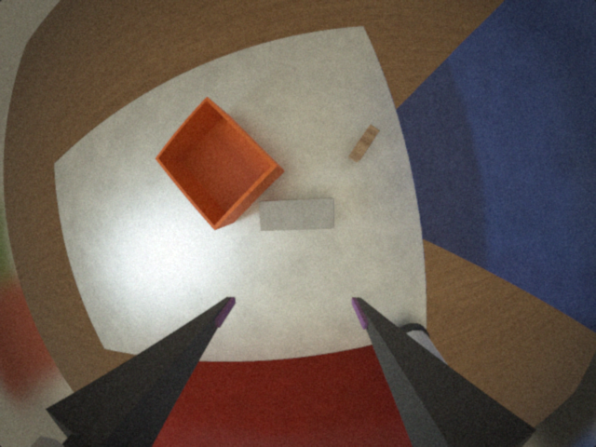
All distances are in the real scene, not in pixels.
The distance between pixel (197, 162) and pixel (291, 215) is 20.2cm.
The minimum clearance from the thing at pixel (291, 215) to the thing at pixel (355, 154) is 7.1cm.
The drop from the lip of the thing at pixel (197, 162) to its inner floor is 7.5cm.
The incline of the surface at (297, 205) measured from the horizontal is 1 deg.
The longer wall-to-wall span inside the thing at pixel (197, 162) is 14.7cm.
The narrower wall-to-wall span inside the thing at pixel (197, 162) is 11.7cm.
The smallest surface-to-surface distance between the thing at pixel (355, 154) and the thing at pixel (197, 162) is 10.6cm.
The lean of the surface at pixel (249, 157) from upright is 90 deg.
